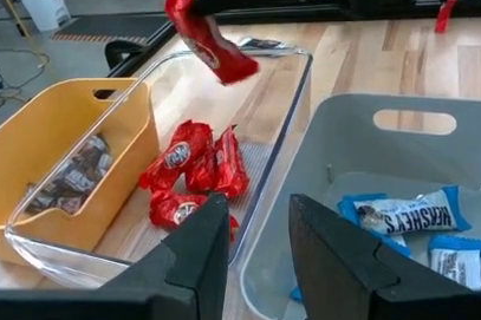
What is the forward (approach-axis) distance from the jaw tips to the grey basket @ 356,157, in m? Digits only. 0.210
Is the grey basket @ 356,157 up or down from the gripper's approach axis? down
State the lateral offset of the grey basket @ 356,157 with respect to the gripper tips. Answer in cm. right 10.3
